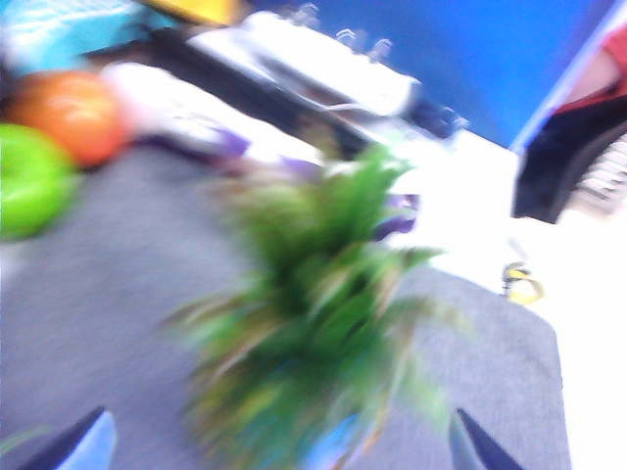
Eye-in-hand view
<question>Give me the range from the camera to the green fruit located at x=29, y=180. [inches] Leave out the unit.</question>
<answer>11.8</answer>
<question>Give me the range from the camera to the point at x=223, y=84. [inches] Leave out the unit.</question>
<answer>17.0</answer>
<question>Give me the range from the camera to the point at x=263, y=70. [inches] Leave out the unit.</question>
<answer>18.3</answer>
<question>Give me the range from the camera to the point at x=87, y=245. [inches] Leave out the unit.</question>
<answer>12.6</answer>
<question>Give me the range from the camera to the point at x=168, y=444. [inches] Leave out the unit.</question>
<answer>10.4</answer>
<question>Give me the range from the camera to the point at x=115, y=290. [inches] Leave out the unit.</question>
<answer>12.2</answer>
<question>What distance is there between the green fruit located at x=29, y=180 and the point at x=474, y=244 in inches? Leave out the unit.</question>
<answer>16.1</answer>
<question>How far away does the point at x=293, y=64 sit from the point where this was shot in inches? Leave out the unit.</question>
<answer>17.8</answer>
